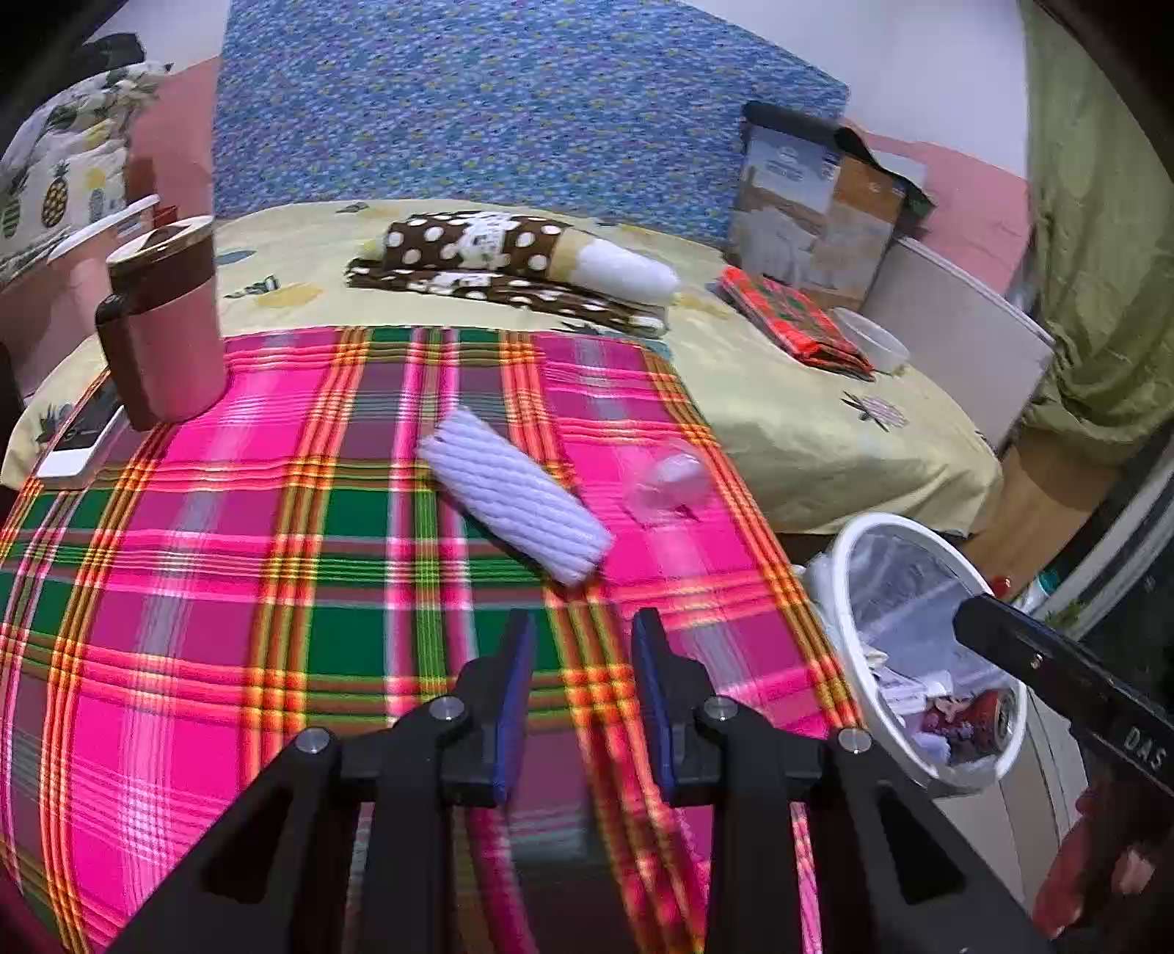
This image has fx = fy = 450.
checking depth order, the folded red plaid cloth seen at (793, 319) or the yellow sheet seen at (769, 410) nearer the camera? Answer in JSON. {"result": "yellow sheet"}
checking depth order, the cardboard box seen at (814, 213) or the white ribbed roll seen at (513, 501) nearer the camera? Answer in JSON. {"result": "white ribbed roll"}
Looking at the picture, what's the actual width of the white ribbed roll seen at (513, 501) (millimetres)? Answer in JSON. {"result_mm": 40}
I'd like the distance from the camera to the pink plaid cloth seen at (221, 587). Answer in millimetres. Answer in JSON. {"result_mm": 164}
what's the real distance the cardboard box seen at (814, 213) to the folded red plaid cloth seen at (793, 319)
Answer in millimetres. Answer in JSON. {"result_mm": 385}
